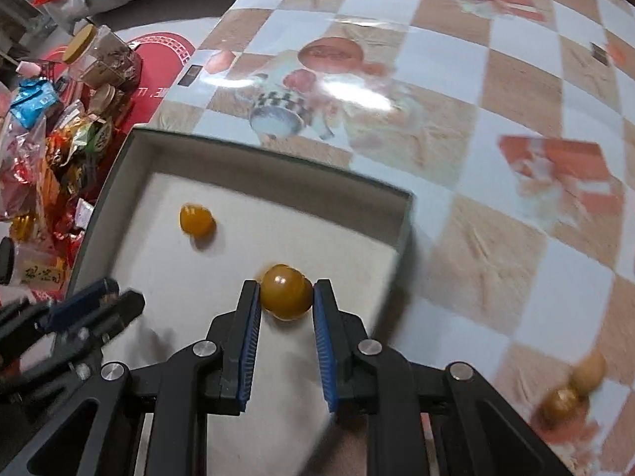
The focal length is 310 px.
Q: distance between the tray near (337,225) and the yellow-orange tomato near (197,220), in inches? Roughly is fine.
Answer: I'd say 3 inches.
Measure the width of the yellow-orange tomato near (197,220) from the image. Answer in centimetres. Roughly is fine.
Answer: I'd estimate 2 centimetres.
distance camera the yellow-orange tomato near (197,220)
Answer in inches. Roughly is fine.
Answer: 7 inches, roughly.
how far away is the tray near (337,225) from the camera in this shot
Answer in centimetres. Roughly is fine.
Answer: 17 centimetres.
